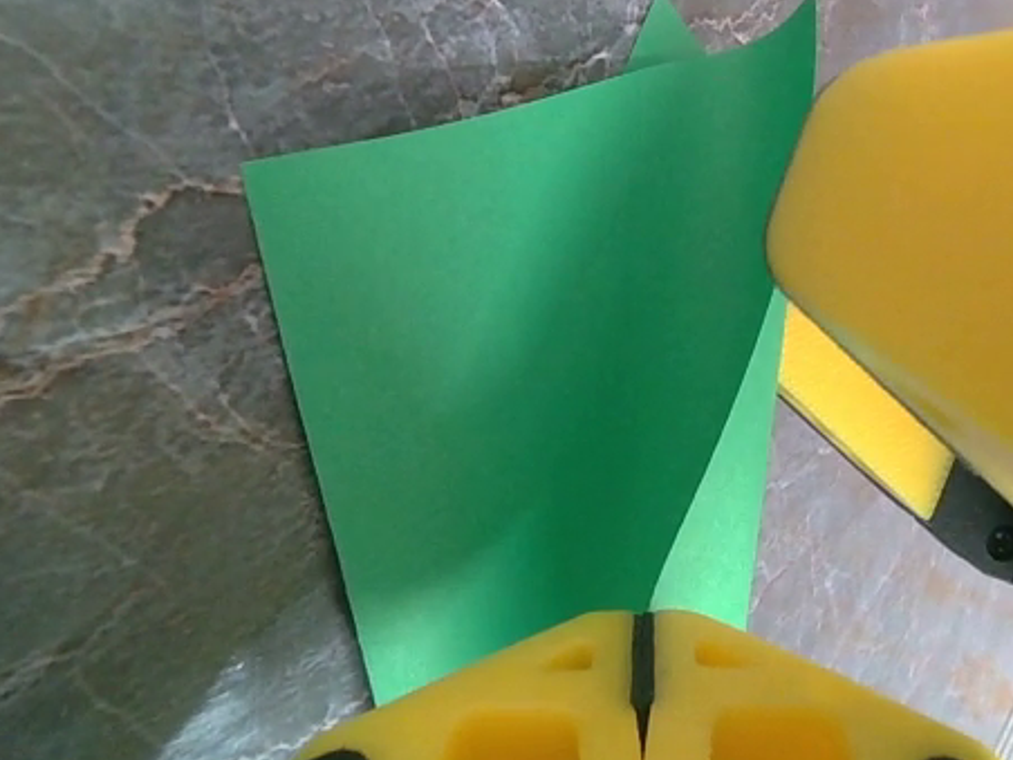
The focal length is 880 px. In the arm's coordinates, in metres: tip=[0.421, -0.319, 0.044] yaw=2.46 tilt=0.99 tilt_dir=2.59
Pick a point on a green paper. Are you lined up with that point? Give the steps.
Green paper: pixel (530, 306)
Where the gripper would land, going straight down: (474, 581)
Error right in the picture ≈ 0.013 m
Error up in the picture ≈ 0.031 m
Picture right, in the arm's axes = (cos(yaw), sin(yaw)) = (cos(2.46), sin(2.46)) = (-0.777, 0.630)
Picture up, in the arm's axes = (-sin(yaw), cos(yaw)) = (-0.630, -0.777)
Move = error right × picture right + error up × picture up = 0.013 × (-0.777, 0.630) + 0.031 × (-0.630, -0.777) = (-0.030, -0.016) m
New position = tip + move = (0.421, -0.319) + (-0.030, -0.016) = (0.391, -0.335) m
Length of the move = √((-0.030)² + (-0.016)²) = 0.034 m
Lined up (within 0.02 m)? 0.034 ≥ 0.02, so no
